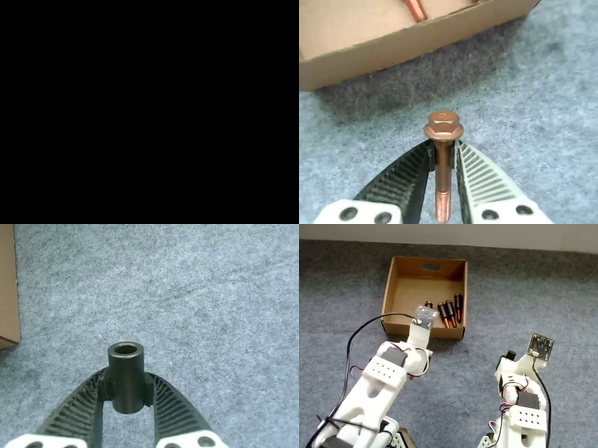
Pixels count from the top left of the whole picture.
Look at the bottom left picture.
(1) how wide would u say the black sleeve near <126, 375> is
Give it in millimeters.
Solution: Best guess: 21 mm.
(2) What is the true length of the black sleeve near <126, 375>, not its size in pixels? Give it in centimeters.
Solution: It measures roughly 3.8 cm.
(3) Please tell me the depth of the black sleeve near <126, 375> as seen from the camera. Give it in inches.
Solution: 4.2 in, roughly.
